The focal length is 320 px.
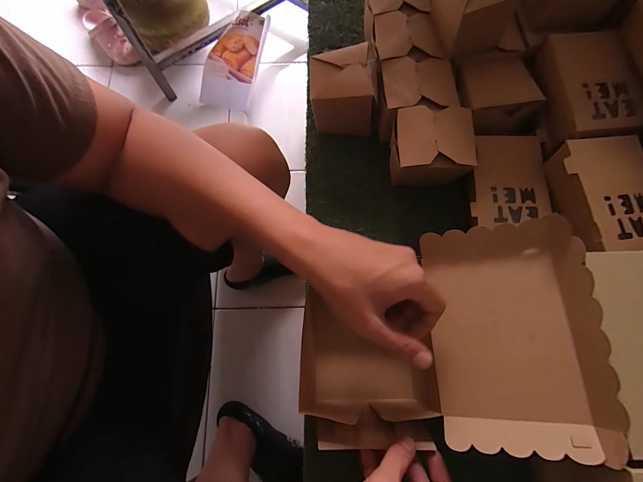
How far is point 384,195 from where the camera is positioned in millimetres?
472

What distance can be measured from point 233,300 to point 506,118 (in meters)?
0.713

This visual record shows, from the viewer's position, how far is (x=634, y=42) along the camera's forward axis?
380 mm

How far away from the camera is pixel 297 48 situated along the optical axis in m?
1.166

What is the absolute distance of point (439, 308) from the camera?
303 mm

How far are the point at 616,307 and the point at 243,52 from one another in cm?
111.5

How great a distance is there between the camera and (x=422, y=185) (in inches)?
17.82

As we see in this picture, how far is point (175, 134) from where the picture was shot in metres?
0.336

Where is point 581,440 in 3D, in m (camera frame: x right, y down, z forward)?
(0.220, 0.169, 0.268)

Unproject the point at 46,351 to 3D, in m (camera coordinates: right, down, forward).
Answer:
(-0.255, 0.103, 0.295)

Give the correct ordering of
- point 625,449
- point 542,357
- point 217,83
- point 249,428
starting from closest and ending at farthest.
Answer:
point 625,449 < point 542,357 < point 249,428 < point 217,83

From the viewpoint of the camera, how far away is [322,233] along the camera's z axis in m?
0.288

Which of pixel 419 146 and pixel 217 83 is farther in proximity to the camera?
pixel 217 83

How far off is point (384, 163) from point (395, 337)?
10.98 inches

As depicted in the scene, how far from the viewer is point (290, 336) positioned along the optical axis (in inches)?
32.32

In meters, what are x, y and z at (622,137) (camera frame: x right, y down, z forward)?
(0.355, -0.122, 0.374)

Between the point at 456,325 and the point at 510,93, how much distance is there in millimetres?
318

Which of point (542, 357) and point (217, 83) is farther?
point (217, 83)

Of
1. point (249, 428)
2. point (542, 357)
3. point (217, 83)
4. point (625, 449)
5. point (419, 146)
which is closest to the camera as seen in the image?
point (625, 449)

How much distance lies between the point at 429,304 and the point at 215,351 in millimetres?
658

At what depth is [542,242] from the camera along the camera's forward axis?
0.310 m

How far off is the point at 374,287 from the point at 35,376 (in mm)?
309
